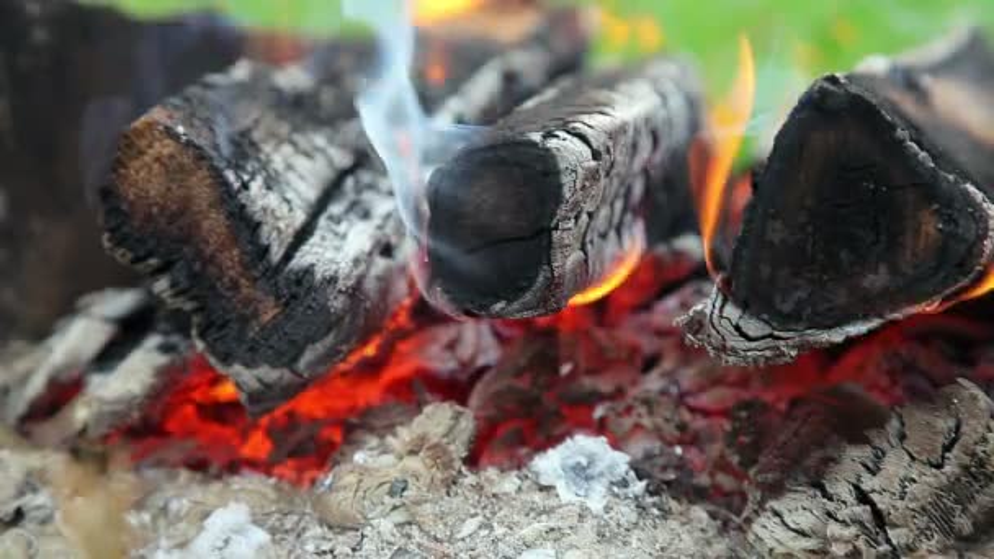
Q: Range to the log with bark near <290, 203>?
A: about 20.1in
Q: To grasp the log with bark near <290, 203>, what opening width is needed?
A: about 4.1in
